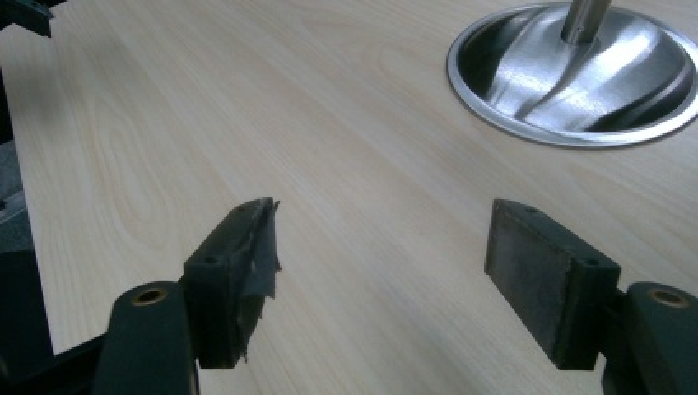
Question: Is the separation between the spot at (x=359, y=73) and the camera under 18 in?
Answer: Yep.

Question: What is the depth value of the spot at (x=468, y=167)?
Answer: It's 192 mm away.

